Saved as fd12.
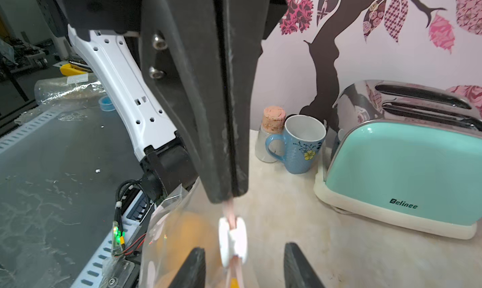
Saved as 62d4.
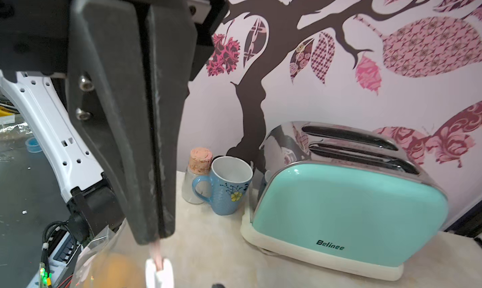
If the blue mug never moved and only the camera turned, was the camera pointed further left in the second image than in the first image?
No.
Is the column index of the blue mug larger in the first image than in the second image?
Yes.
